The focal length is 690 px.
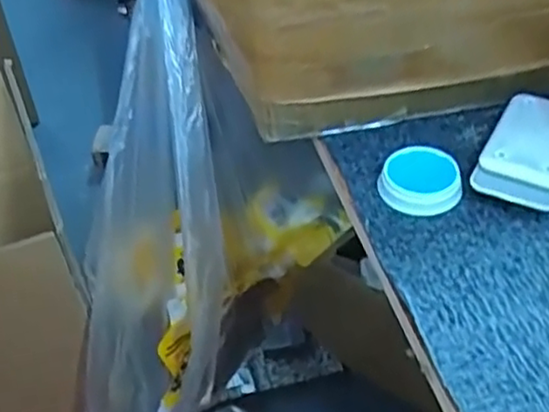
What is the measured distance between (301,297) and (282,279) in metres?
0.218

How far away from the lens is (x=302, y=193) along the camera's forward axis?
87.2cm

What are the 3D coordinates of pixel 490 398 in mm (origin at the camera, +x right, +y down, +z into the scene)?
(126, 113, 406)

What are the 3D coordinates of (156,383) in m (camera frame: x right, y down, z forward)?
(-0.148, 0.223, 0.869)

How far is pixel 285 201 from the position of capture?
2.888ft

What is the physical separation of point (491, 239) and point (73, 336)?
0.400 meters

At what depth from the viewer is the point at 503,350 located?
0.430m

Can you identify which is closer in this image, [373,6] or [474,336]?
[474,336]

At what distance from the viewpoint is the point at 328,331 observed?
1.120 metres

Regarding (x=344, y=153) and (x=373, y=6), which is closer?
(x=373, y=6)

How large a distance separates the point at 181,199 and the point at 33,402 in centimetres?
25.7

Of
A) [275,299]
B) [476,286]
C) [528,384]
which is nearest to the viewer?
[528,384]

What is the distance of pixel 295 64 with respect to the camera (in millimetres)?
547

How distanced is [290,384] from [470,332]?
74.0 cm

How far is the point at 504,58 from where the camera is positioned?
551 mm

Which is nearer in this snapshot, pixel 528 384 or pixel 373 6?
pixel 528 384

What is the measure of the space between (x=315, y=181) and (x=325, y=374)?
43.0 cm

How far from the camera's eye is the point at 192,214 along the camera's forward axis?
0.645m

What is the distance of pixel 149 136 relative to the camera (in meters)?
0.694

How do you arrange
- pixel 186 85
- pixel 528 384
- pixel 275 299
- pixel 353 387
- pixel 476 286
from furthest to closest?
pixel 353 387, pixel 275 299, pixel 186 85, pixel 476 286, pixel 528 384

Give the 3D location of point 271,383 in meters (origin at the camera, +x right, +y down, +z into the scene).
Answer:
(-0.006, 0.295, 1.149)

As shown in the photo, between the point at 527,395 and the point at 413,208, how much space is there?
0.160m

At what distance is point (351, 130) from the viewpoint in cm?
57.8
